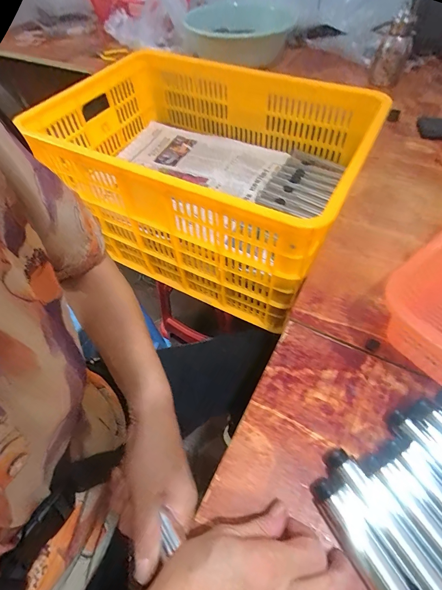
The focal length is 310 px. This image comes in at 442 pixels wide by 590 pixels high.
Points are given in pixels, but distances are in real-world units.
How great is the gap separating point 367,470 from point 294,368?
11.9 cm

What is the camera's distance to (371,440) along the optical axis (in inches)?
12.26

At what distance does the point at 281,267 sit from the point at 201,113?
528 mm

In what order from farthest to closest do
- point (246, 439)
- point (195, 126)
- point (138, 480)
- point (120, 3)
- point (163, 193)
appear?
point (120, 3) > point (195, 126) > point (163, 193) > point (246, 439) > point (138, 480)

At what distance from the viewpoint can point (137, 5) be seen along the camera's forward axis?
0.919m

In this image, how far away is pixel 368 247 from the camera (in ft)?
1.500

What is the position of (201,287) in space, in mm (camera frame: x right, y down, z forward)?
(-44, -16, 685)

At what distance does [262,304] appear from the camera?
605 millimetres

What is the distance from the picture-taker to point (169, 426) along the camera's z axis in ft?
0.929

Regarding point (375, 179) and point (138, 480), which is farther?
point (375, 179)

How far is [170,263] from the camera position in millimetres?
661

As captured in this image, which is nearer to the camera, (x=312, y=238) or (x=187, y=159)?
(x=312, y=238)

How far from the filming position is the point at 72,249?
300 mm

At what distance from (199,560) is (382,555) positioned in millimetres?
151

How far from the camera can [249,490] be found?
29.1cm

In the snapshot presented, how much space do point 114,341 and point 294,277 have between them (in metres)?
0.294

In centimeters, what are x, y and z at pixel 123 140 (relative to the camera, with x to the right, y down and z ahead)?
(-25.0, -39.4, 78.5)

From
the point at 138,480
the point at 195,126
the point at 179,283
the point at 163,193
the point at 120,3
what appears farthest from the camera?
the point at 120,3

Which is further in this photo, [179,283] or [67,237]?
[179,283]

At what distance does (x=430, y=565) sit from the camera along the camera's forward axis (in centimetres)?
24.3

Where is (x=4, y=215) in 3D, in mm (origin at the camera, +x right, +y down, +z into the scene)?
(-151, -55, 213)

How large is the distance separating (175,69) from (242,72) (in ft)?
0.631

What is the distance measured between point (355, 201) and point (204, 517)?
1.598 ft
